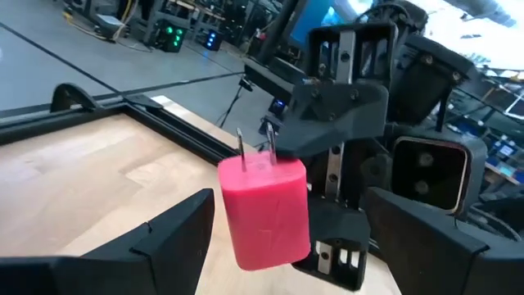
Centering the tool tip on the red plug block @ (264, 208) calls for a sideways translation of 1.0 cm to the left.
